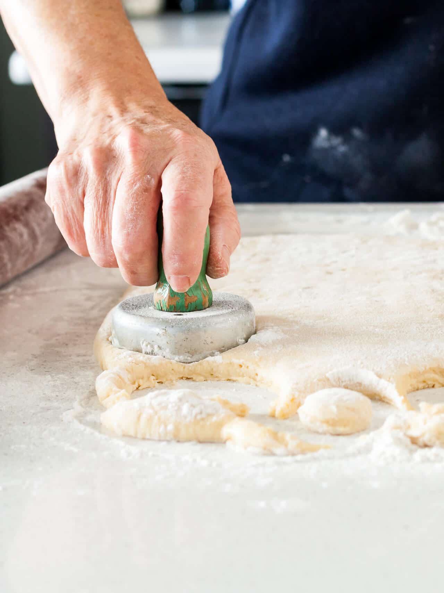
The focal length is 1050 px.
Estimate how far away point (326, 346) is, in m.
0.56
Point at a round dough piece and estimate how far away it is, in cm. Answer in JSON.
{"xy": [336, 411], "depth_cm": 49.0}
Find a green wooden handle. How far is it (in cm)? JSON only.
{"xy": [193, 293], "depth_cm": 57.1}
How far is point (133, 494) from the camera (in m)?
0.45
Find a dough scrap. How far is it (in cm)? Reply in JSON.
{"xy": [198, 422], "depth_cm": 49.0}
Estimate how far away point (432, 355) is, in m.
0.54
